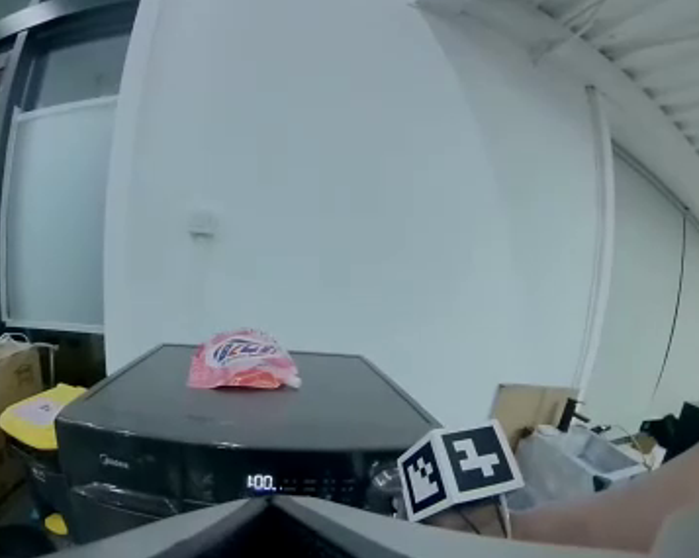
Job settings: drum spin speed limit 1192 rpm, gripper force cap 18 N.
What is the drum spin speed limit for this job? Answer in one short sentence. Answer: The drum spin speed limit is 1192 rpm.
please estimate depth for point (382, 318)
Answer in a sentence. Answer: Its depth is about 1139 mm.
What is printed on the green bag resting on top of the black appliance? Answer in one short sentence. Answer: The bag is pink and red rather than green, and it has a blue and white logo on it.
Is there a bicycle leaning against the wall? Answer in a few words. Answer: No, there is no bicycle.
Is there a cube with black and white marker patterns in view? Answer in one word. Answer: Yes
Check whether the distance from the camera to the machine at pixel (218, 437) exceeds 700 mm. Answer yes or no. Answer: no
